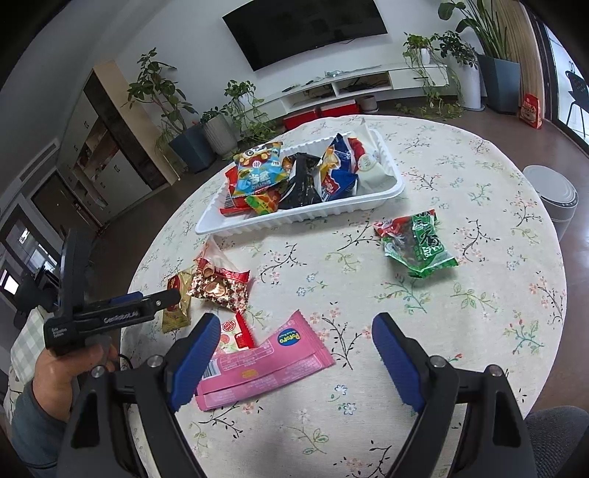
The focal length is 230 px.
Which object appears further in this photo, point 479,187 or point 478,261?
point 479,187

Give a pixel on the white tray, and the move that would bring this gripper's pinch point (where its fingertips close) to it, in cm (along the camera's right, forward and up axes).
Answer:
(305, 216), offset (1.0, 10.3, 7.7)

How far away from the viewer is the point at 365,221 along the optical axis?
0.687ft

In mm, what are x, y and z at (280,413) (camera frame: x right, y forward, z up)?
(-10, 125, -106)

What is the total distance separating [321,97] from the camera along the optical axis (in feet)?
5.348

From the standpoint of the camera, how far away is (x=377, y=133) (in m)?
0.271

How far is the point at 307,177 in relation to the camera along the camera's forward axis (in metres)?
0.244

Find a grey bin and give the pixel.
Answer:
(555, 198)

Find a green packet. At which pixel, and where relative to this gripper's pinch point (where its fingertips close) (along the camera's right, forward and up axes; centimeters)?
(419,246), offset (9.2, 2.2, 4.4)

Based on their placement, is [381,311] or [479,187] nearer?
[381,311]

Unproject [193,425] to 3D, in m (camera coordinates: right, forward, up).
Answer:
(-0.085, 0.133, -0.141)

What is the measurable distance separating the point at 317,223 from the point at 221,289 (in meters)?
0.116

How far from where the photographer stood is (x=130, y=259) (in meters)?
1.660

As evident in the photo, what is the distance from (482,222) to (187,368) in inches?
9.30

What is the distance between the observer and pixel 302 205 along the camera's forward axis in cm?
23.2

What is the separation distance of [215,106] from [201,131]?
0.981 ft

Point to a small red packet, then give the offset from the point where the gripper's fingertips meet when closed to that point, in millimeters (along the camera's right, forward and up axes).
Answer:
(235, 332), offset (-51, 48, -28)

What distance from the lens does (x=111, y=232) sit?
2.766 m

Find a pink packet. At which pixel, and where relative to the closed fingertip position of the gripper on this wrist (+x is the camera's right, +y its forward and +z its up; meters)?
(265, 364), offset (-0.021, 0.012, -0.038)

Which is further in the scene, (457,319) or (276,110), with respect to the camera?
(276,110)

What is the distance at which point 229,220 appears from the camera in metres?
0.304

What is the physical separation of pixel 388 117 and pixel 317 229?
328mm
